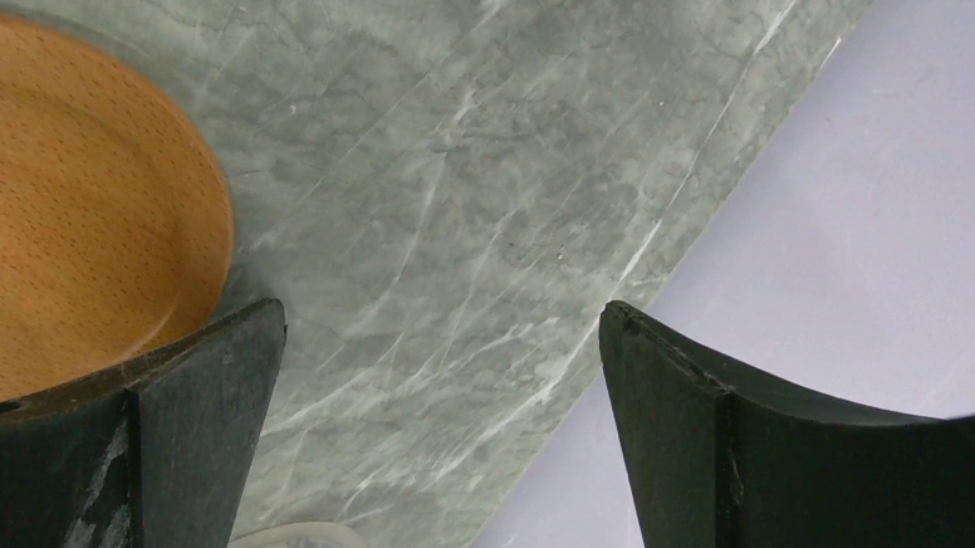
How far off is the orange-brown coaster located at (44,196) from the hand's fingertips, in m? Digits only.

0.09

